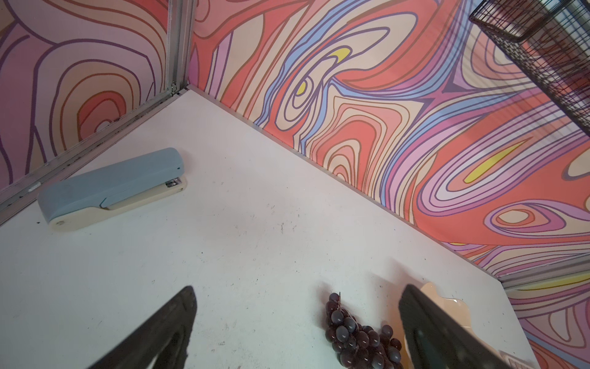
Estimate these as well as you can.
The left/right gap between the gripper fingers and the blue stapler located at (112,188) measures 8.6 inches left.
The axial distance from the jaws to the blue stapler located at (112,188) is 6.0 inches.
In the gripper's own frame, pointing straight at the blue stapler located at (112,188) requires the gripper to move down.
